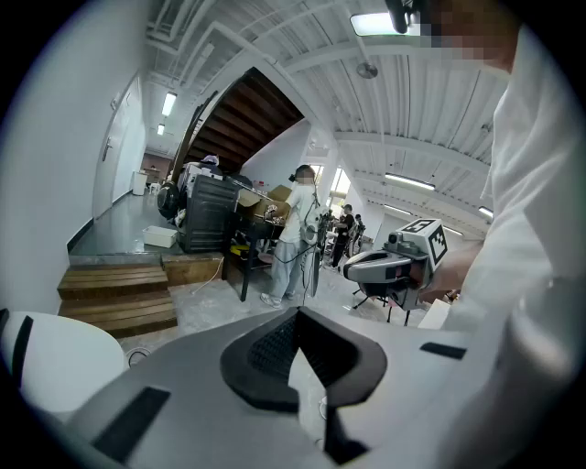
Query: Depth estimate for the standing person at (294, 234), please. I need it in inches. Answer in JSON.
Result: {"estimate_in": 47.1}
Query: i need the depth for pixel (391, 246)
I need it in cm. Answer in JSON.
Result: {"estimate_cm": 21.9}
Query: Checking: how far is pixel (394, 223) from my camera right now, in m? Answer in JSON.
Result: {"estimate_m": 3.709}
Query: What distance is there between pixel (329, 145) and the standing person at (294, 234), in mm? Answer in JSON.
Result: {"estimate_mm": 2179}
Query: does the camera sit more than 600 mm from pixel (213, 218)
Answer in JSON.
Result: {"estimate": true}
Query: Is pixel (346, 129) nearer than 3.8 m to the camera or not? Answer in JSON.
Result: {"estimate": true}
